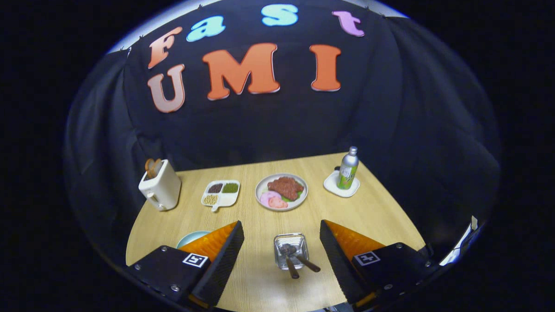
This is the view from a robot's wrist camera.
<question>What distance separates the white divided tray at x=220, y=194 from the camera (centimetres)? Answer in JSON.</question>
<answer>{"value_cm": 55.0}</answer>
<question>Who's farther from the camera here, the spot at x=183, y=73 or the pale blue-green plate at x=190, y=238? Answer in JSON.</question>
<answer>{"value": "spot at x=183, y=73"}</answer>
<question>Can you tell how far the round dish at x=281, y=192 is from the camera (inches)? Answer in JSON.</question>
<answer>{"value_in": 21.0}</answer>
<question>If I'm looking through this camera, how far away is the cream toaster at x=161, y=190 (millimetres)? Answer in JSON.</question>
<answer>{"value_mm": 442}</answer>
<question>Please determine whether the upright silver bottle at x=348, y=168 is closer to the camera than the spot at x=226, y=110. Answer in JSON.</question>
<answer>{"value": true}</answer>
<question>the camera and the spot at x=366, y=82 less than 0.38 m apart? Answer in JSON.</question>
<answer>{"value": false}</answer>
